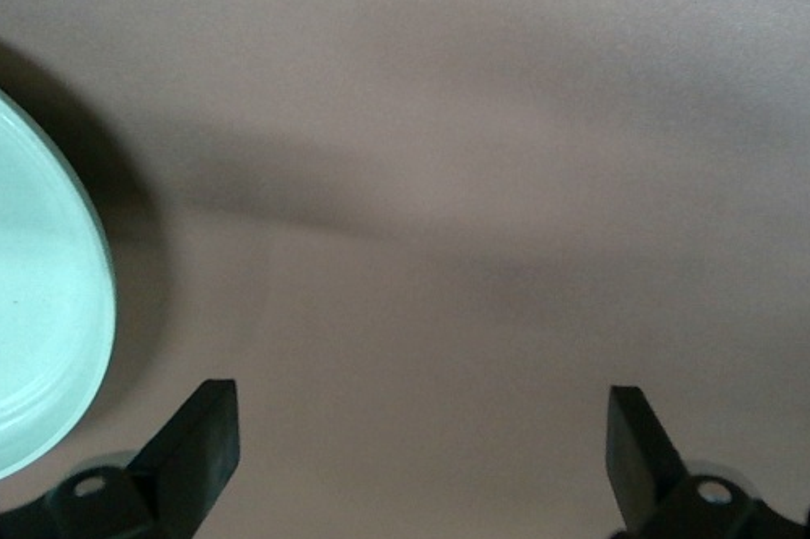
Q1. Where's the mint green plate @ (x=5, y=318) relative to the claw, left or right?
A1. left

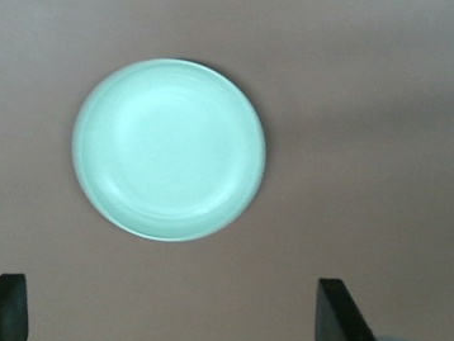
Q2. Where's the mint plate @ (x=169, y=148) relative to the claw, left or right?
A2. left

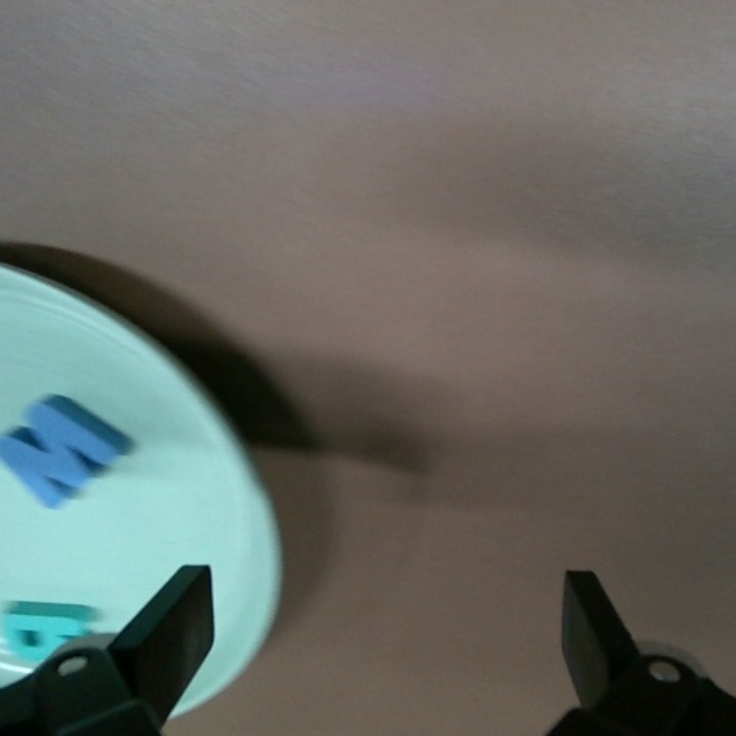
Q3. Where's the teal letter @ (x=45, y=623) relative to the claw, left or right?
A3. left

